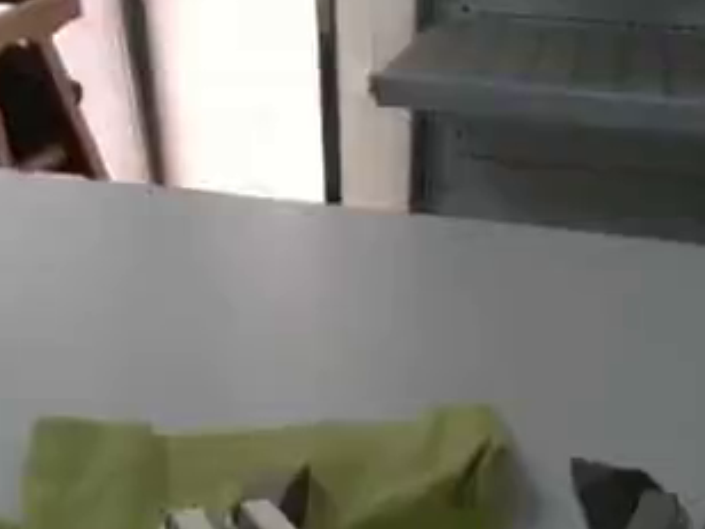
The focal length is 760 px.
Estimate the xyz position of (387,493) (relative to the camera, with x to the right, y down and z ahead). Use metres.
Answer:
(0.011, 0.069, 0.224)

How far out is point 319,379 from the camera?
0.930 ft

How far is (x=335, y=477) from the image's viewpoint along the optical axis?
0.23 metres

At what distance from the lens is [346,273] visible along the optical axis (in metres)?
0.36

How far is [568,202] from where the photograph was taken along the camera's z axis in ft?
4.23

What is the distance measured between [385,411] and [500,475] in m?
0.05

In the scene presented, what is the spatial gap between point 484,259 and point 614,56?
0.76m

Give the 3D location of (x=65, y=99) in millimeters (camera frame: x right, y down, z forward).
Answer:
(-543, -310, 1537)

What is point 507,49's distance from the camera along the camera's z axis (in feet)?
3.42

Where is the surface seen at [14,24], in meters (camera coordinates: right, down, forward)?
(-0.567, -0.403, 1.381)

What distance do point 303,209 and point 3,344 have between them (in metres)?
0.17

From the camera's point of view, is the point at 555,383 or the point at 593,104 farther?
the point at 593,104

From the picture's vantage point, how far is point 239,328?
1.042ft

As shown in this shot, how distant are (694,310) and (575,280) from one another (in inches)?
2.14

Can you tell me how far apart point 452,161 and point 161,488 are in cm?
114.7

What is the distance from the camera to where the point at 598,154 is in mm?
1235

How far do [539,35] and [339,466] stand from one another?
0.99m

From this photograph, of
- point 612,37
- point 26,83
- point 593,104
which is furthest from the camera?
point 26,83

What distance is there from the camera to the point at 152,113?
179.3cm

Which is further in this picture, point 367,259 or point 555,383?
point 367,259

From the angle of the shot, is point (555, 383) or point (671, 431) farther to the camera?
point (555, 383)

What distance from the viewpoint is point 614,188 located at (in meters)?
1.25

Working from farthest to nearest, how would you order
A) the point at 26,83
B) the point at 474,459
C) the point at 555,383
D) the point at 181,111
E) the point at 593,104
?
the point at 181,111
the point at 26,83
the point at 593,104
the point at 555,383
the point at 474,459
